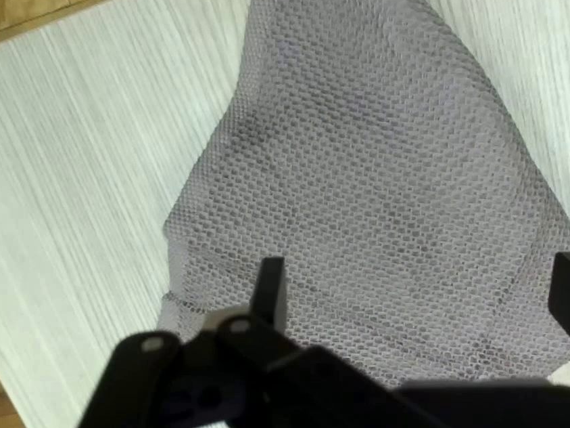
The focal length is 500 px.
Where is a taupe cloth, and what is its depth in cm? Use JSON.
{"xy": [367, 177], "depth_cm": 31.8}
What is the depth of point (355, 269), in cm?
33.6
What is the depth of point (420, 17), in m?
0.297
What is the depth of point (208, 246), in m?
0.334
